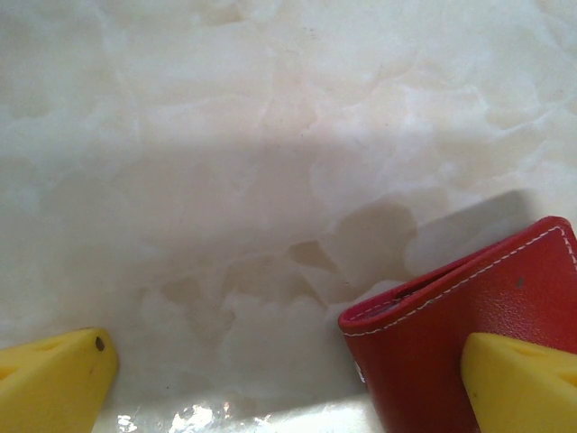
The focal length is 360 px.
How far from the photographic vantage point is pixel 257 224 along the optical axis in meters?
0.10

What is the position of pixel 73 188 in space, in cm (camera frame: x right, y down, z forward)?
(-5.4, -0.8, 9.1)

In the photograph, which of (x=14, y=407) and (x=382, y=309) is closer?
(x=14, y=407)

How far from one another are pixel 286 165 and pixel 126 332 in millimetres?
63

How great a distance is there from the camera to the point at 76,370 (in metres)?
0.08

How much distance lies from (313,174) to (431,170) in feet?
0.12

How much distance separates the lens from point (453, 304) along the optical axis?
9.2 centimetres

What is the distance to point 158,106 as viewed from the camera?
0.09 metres

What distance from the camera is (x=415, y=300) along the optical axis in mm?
90

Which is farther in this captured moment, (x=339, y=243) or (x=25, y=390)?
(x=339, y=243)

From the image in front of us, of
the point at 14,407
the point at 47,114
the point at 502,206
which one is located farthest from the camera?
the point at 502,206

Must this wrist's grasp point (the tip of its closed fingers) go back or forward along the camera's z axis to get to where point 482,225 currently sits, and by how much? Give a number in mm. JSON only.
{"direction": "forward", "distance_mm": 18}

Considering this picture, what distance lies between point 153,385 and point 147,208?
4.8cm

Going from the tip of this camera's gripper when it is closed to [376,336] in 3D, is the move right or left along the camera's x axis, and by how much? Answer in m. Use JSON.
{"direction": "right", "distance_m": 0.023}

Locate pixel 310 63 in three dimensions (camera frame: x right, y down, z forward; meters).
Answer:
(0.008, -0.044, 0.101)

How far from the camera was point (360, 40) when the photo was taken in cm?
10.3

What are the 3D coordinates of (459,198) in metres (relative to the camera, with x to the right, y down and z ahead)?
(0.055, -0.006, 0.110)

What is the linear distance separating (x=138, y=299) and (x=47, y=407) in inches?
1.18

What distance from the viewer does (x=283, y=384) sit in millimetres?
102

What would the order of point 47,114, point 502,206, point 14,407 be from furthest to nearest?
point 502,206
point 47,114
point 14,407

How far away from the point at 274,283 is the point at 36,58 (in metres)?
0.09

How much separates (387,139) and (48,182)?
9.3cm

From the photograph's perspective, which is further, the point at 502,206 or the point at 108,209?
the point at 502,206

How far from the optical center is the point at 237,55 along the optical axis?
0.10m

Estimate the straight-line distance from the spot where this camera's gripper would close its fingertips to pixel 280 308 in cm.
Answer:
1.2

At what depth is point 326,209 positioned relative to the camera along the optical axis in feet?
0.34

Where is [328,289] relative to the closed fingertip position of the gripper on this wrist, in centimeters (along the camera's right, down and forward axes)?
(1.3, -1.4, 1.0)
